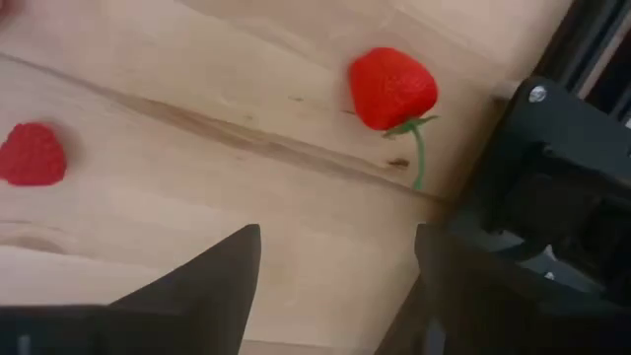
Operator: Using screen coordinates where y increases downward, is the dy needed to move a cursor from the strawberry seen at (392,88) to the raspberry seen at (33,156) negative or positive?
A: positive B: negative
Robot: A: positive
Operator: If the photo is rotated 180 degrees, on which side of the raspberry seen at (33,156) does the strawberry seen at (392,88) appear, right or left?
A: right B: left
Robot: B: left
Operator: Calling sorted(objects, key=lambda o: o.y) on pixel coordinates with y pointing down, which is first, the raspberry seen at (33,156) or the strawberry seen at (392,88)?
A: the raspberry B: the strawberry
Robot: B: the strawberry
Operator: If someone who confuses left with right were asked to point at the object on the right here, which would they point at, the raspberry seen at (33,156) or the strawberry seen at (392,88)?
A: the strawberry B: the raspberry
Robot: B: the raspberry
